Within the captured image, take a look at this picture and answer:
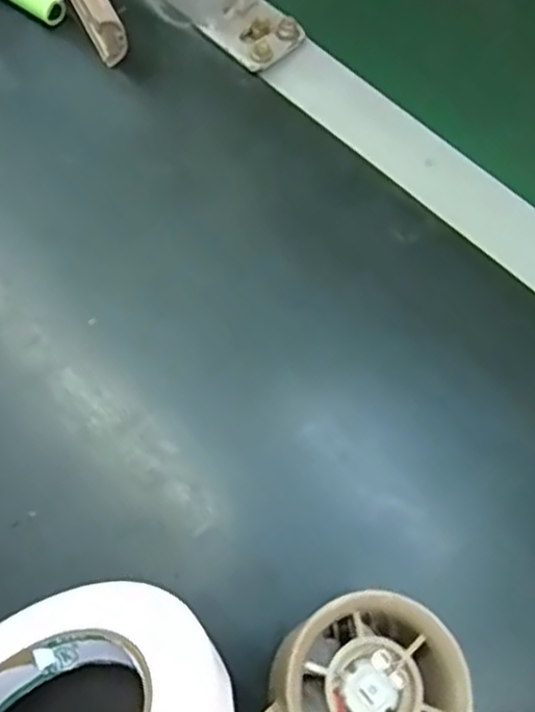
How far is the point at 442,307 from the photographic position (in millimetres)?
334

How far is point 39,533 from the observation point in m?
0.30

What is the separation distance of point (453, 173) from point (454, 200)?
1.9cm

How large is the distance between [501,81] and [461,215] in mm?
179

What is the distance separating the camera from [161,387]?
1.053 ft

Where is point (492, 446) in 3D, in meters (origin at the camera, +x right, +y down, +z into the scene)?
(0.096, 0.039, 0.322)

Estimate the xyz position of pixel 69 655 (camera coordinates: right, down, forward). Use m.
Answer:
(-0.069, 0.103, 0.261)

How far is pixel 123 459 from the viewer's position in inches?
12.14

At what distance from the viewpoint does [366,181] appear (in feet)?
1.18

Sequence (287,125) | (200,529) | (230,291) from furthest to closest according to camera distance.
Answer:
(287,125) > (230,291) > (200,529)

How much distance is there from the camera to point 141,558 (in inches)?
11.63

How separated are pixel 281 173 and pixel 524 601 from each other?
218 millimetres

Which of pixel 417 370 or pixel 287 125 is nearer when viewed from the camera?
pixel 417 370

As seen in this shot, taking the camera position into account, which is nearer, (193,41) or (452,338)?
(452,338)

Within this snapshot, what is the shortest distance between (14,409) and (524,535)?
220 millimetres

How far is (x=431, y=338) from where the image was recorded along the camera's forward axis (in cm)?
33.1

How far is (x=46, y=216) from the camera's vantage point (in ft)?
1.15

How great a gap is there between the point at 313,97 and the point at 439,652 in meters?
0.27

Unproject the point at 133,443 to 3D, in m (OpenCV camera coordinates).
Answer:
(-0.056, 0.036, 0.312)

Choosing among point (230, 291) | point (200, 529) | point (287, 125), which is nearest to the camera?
point (200, 529)

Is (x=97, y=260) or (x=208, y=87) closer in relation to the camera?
(x=97, y=260)

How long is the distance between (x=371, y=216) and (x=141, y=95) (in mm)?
134

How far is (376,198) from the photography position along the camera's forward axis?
13.99 inches
